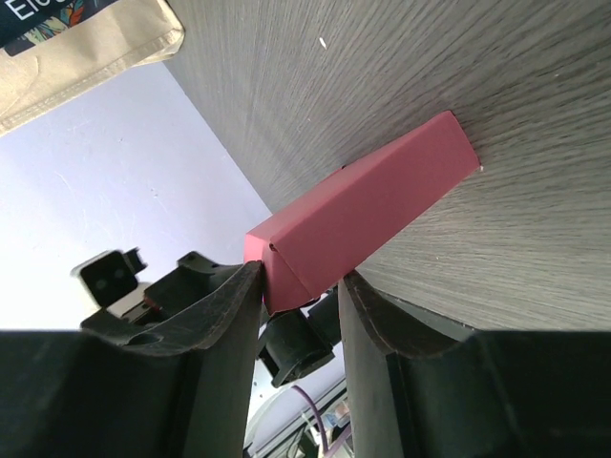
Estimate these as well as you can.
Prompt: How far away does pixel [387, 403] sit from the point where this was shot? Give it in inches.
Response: 2.6in

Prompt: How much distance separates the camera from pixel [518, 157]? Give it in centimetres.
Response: 12.1cm

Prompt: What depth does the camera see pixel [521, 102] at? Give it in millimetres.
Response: 107mm

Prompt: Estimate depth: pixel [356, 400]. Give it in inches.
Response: 3.9in

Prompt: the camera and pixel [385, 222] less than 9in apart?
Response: Yes

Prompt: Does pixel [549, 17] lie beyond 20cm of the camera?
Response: No

